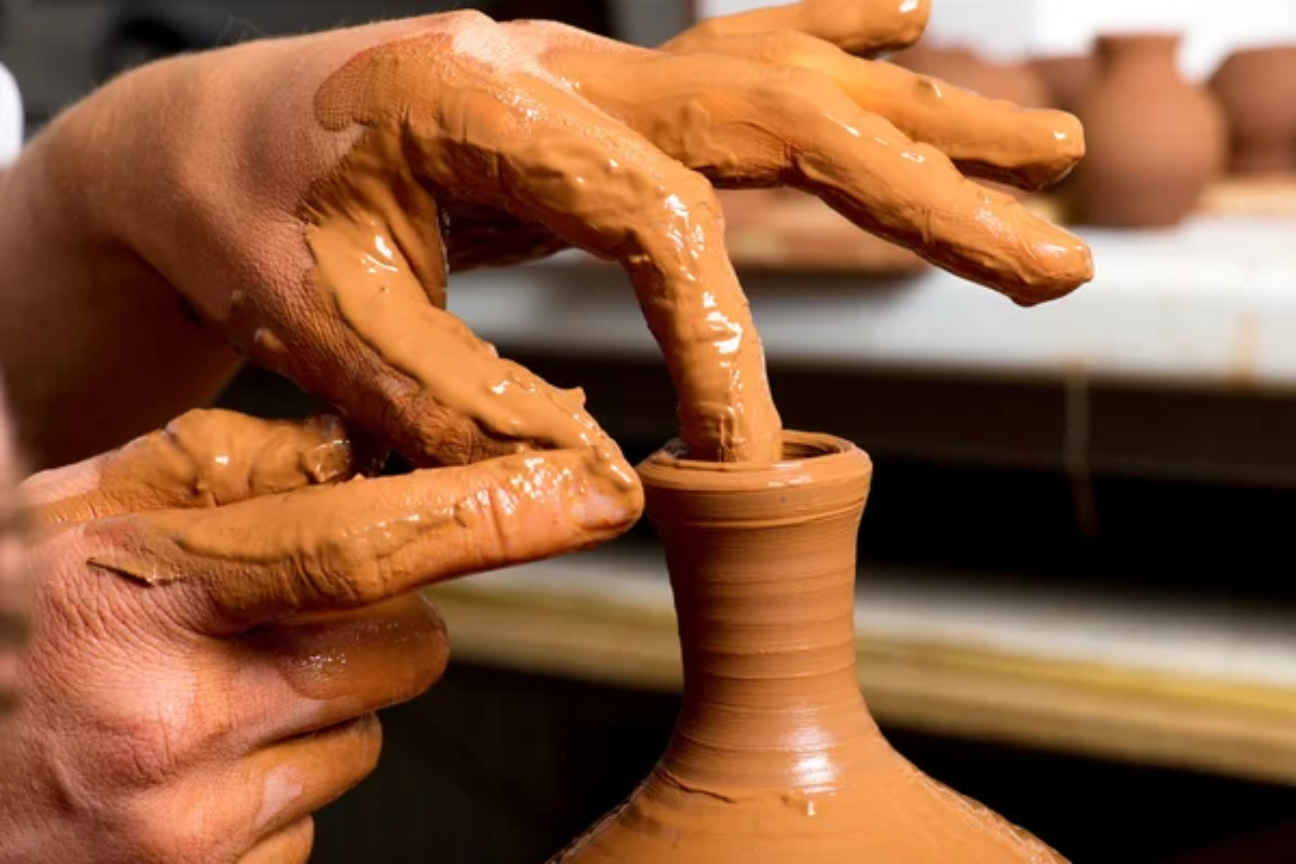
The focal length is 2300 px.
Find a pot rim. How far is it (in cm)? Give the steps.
Pixel: (761, 474)
Edge pixels: (640, 474), (869, 459)
Apparent span = √((869 − 640)² + (474 − 459)²) = 229 px
Actual span ≈ 4.0 cm
Distance from the camera = focal length × actual span ÷ apparent span = 2300 × 4.0 ÷ 229 = 40.2 cm
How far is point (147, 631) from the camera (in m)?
0.385
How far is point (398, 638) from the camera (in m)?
0.404
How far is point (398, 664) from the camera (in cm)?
40.3
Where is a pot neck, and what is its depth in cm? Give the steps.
Pixel: (765, 625)
Edge pixels: (765, 785), (770, 469)
Apparent span = √((770 − 765)² + (785 − 469)²) = 316 px
Actual span ≈ 5.5 cm
Distance from the camera = focal length × actual span ÷ apparent span = 2300 × 5.5 ÷ 316 = 40.0 cm
